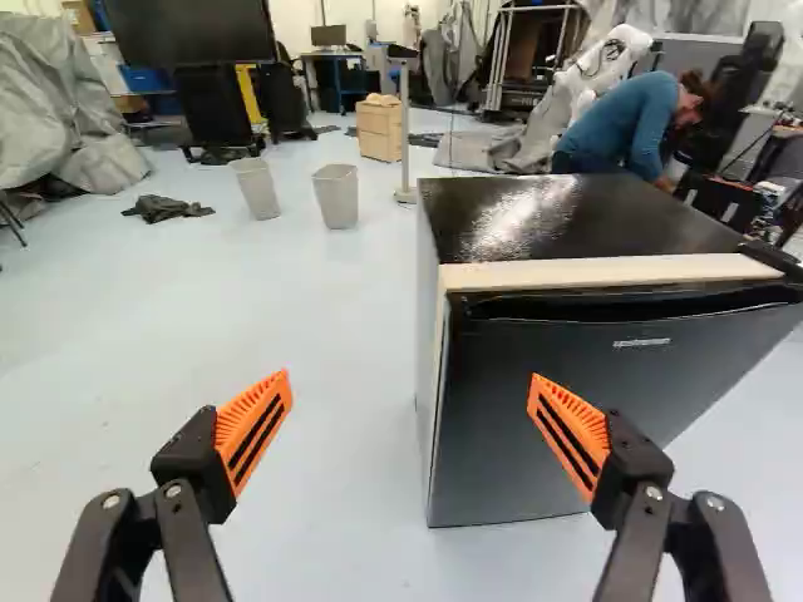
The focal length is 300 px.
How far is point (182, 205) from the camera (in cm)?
239.0
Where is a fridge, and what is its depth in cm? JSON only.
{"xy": [502, 414], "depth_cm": 44.3}
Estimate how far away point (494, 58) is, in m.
4.47
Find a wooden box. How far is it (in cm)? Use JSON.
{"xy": [378, 128], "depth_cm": 315.9}
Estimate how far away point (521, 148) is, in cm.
323.4
